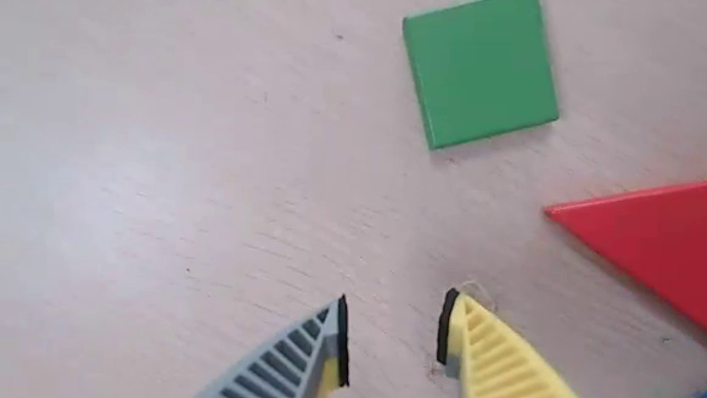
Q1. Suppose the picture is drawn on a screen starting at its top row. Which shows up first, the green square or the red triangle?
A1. the green square

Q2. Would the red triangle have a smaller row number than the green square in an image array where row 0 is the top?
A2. no

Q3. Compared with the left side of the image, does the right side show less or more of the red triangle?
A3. more

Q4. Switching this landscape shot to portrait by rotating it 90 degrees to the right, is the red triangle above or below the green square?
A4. below

